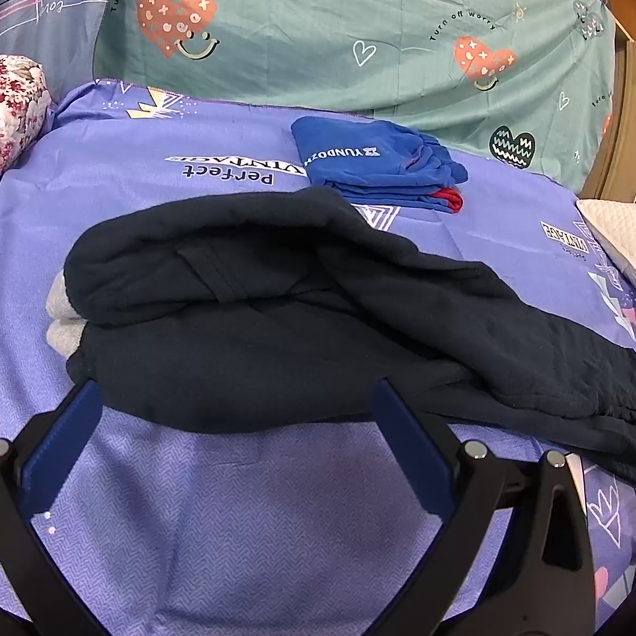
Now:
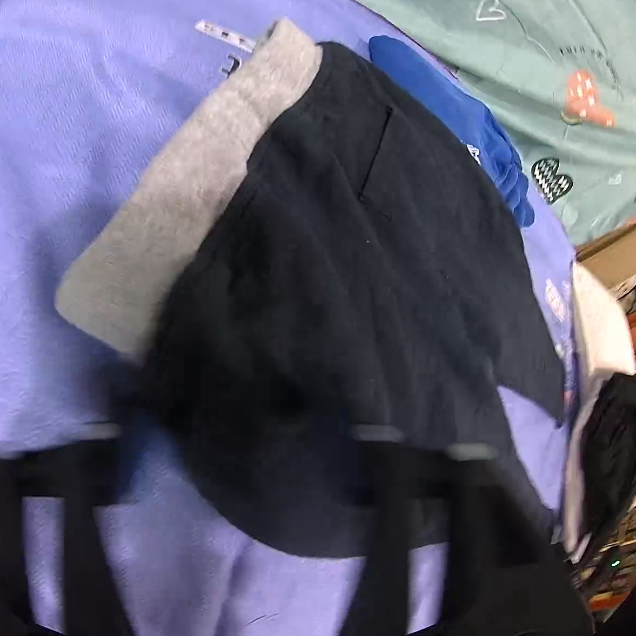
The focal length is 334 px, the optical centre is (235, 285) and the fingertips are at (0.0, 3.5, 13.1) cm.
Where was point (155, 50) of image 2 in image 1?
[147, 175]
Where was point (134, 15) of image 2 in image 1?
[132, 162]
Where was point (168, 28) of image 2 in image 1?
[151, 164]
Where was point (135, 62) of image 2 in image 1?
[138, 184]
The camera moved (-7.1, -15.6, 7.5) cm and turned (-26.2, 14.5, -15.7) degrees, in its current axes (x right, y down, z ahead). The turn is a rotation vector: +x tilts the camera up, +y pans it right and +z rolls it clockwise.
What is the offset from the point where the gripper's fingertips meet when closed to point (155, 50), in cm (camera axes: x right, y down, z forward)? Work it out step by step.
In image 1: (147, 175)
Lens distortion: too large to triangulate
Estimated depth ~ 15.5 cm
Right of the camera ~ -4.7 cm
Down from the camera ~ -13.7 cm
From the fingertips = (right, down, depth) - fingertips = (-4.7, -13.7, 15.5) - (0.0, 3.5, 13.1) = (-4.7, -17.2, 2.4) cm
Would the fingertips close on that exact spot? no
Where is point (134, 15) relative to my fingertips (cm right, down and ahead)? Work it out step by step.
In image 1: (132, 162)
Lens distortion: too large to triangulate
Estimated depth ~ 15.5 cm
Right of the camera ~ -6.6 cm
Down from the camera ~ -17.5 cm
From the fingertips = (right, down, depth) - fingertips = (-6.6, -17.5, 15.5) - (0.0, 3.5, 13.1) = (-6.6, -21.0, 2.4) cm
Would the fingertips close on that exact spot? no
